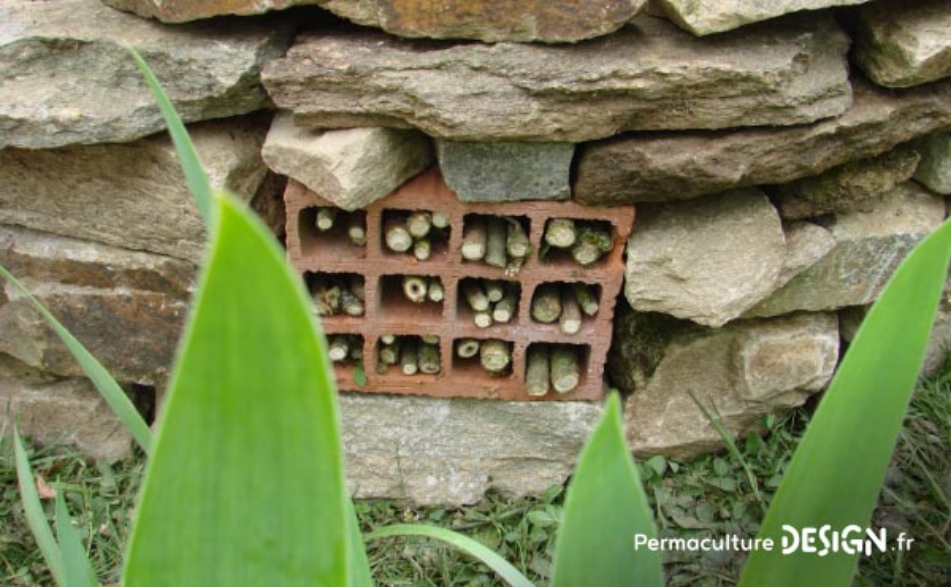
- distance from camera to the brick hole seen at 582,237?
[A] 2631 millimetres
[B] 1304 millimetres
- B
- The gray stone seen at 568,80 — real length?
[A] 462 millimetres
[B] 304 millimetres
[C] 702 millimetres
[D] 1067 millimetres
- A
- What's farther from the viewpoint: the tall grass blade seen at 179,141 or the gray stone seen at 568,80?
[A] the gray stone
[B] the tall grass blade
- A
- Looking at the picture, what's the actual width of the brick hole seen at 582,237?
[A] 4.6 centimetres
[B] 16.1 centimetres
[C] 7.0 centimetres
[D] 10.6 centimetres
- A
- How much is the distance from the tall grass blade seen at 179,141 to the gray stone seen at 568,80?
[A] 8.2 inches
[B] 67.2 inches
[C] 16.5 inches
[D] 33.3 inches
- C
